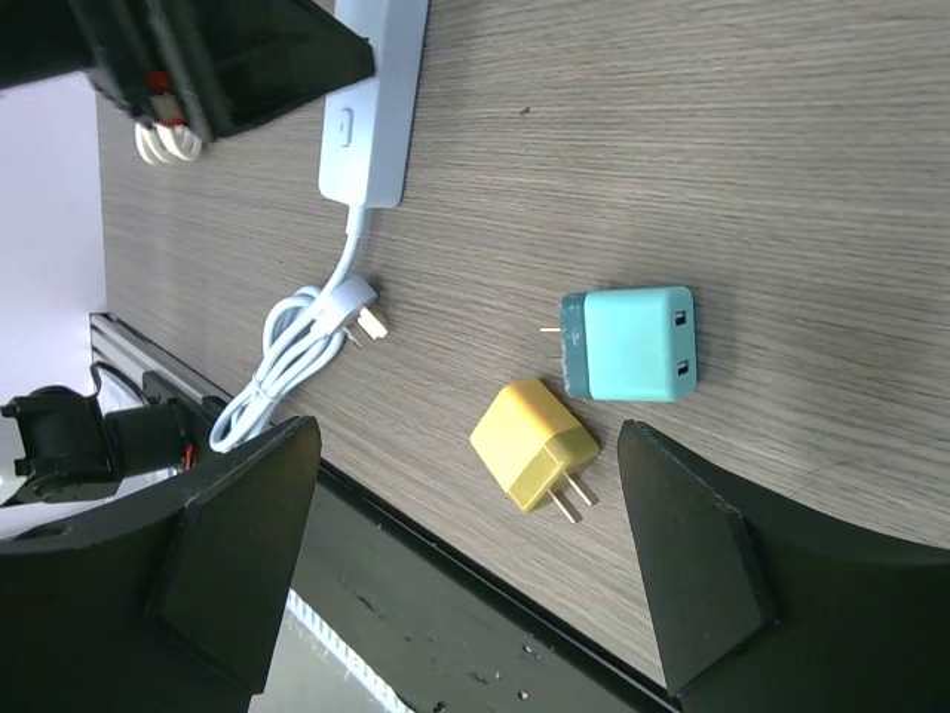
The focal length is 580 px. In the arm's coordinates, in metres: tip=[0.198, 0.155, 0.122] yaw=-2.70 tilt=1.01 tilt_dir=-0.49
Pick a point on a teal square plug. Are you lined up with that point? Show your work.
Teal square plug: at (628, 340)
Spot straight below the gripper: (627, 385)
Offset right in the image ≈ 0.000 m
Offset up in the image ≈ 0.017 m
Image right, in the arm's axes = (cos(yaw), sin(yaw)) = (cos(-2.70), sin(-2.70)) = (-0.904, -0.427)
Image up, in the arm's axes = (-sin(yaw), cos(yaw)) = (0.427, -0.904)
Move = offset right · image right + offset up · image up = 0.000 · (-0.904, -0.427) + 0.017 · (0.427, -0.904) = (0.007, -0.015) m
Goal = tip + move = (0.198, 0.155) + (0.007, -0.015) = (0.205, 0.140) m
Length of the move = √(0.007² + (-0.015)²) = 0.017 m
Lined up (within 0.02 m)? 0.017 < 0.02, so yes
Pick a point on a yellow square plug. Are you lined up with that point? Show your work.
Yellow square plug: at (532, 444)
Spot straight below the gripper: (627, 385)
Offset right in the image ≈ -0.044 m
Offset up in the image ≈ -0.030 m
Image right, in the arm's axes = (cos(yaw), sin(yaw)) = (cos(-2.70), sin(-2.70)) = (-0.904, -0.427)
Image up, in the arm's axes = (-sin(yaw), cos(yaw)) = (0.427, -0.904)
Move = offset right · image right + offset up · image up = -0.044 · (-0.904, -0.427) + (-0.030) · (0.427, -0.904) = (0.027, 0.046) m
Goal = tip + move = (0.198, 0.155) + (0.027, 0.046) = (0.225, 0.201) m
Length of the move = √(0.027² + 0.046²) = 0.053 m
Lined up (within 0.02 m)? 0.053 ≥ 0.02, so no
